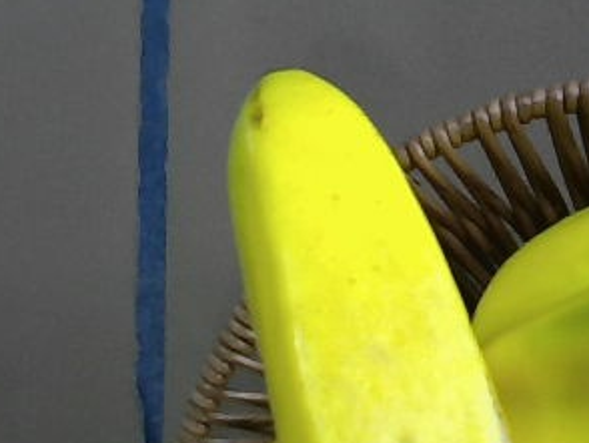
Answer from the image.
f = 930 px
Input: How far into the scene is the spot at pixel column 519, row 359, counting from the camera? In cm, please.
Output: 17cm
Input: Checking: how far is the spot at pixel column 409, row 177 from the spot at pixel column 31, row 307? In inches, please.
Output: 6in
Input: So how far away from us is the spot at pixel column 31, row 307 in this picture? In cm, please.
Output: 30cm
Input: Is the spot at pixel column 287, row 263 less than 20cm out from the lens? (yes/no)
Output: Yes
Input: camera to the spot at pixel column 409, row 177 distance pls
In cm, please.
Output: 21cm
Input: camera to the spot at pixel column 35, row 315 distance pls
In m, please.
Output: 0.30m
